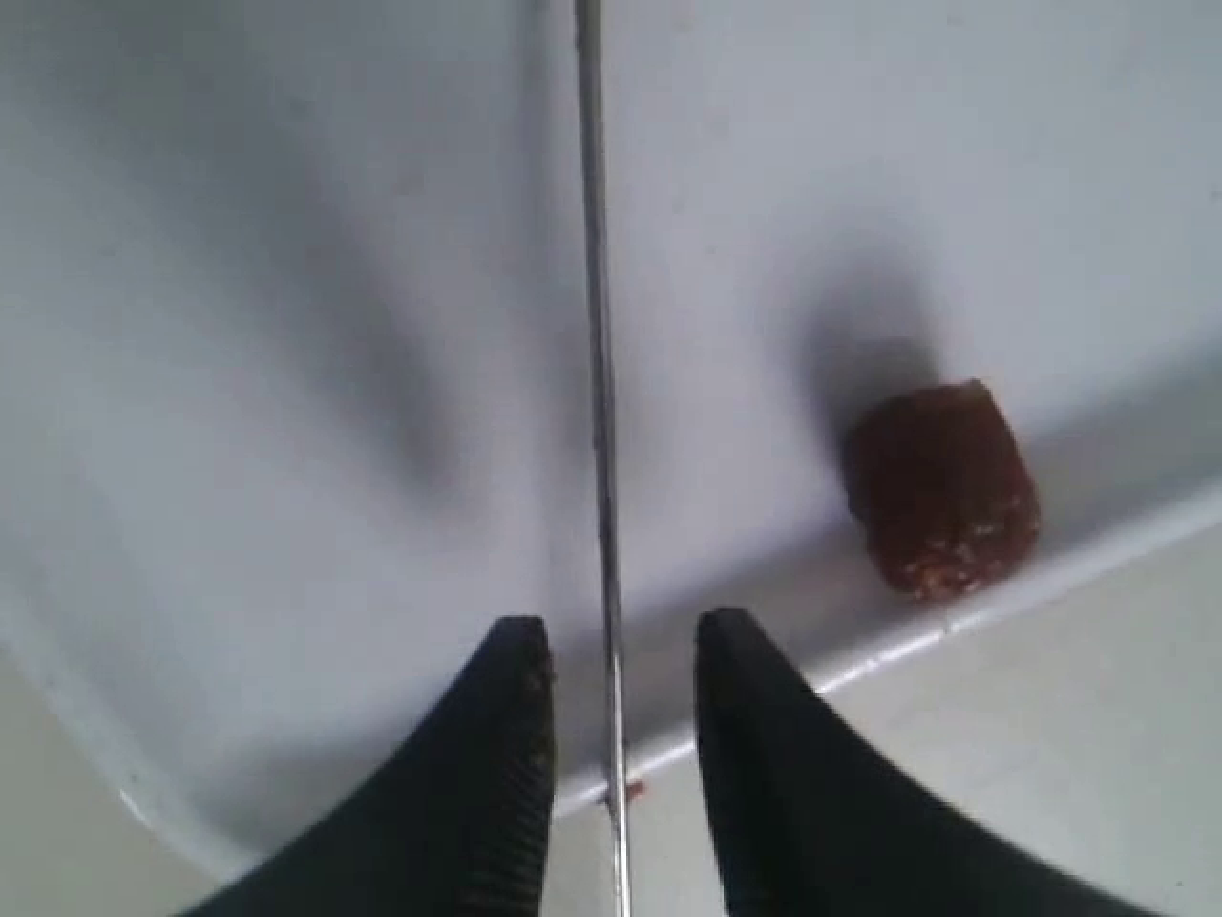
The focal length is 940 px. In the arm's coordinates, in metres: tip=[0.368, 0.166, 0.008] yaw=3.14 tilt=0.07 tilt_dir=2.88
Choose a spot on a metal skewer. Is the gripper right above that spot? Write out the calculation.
Metal skewer: pixel (613, 721)
Spot straight below the gripper: (607, 598)
Gap right in the image ≈ 0.001 m
Gap up in the image ≈ -0.017 m
Image right, in the arm's axes = (cos(yaw), sin(yaw)) = (cos(3.14), sin(3.14)) = (-1.000, 0.002)
Image up, in the arm's axes = (-sin(yaw), cos(yaw)) = (-0.002, -1.000)
Move = gap right * image right + gap up * image up = 0.001 * (-1.000, 0.002) + (-0.017) * (-0.002, -1.000) = (-0.001, 0.017) m
Target = tip + move = (0.368, 0.166) + (-0.001, 0.017) = (0.367, 0.183) m
Length of the move = sqrt((-0.001)^2 + 0.017^2) = 0.017 m
Lined up (within 0.02 m)? 0.017 < 0.02, so yes
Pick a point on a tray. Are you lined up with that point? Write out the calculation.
Tray: pixel (294, 457)
Spot straight below the gripper: (607, 598)
Gap right in the image ≈ -0.043 m
Gap up in the image ≈ 0.023 m
Image right, in the arm's axes = (cos(yaw), sin(yaw)) = (cos(3.14), sin(3.14)) = (-1.000, 0.002)
Image up, in the arm's axes = (-sin(yaw), cos(yaw)) = (-0.002, -1.000)
Move = gap right * image right + gap up * image up = -0.043 * (-1.000, 0.002) + 0.023 * (-0.002, -1.000) = (0.043, -0.023) m
Target = tip + move = (0.368, 0.166) + (0.043, -0.023) = (0.411, 0.143) m
Length of the move = sqrt(0.043^2 + (-0.023)^2) = 0.049 m
Lined up (within 0.02 m)? 0.049 >= 0.02, so no
